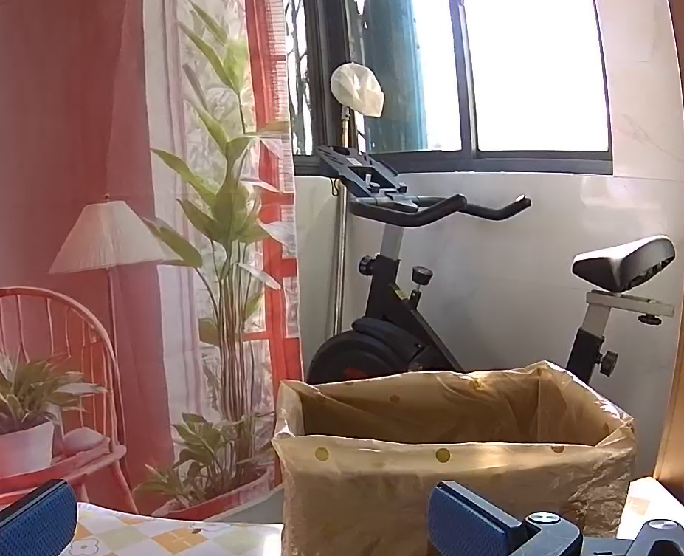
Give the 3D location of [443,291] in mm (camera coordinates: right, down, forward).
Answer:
(305, 35, 1650)

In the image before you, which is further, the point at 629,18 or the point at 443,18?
the point at 443,18

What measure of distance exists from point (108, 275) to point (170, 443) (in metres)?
0.37

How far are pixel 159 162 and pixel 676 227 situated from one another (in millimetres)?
1165

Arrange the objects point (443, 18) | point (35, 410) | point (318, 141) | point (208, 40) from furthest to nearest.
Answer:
point (318, 141) → point (443, 18) → point (208, 40) → point (35, 410)

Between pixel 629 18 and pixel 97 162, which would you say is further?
pixel 629 18

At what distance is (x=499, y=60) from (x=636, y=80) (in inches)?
19.20

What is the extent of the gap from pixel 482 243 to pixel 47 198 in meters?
1.13

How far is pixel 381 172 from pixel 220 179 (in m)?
0.53

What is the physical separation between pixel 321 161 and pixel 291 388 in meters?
0.97

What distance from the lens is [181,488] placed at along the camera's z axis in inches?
41.90

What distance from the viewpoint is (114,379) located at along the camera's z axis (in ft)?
3.08

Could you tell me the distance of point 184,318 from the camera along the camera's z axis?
1.06m

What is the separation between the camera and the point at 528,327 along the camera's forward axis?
4.783 feet

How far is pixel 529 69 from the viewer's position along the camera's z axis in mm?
1506

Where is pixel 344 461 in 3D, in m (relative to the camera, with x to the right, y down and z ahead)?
(0.004, 0.128, 0.375)

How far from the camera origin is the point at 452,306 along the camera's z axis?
163.4 cm

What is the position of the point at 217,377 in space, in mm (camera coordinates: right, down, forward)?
(-261, 209, 1131)

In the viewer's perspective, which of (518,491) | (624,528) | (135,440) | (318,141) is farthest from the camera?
(318,141)

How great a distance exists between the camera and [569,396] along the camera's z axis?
0.52 metres

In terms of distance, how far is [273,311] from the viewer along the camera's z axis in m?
1.25

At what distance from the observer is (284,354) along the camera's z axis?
4.197 feet

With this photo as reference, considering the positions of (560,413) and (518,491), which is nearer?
(518,491)
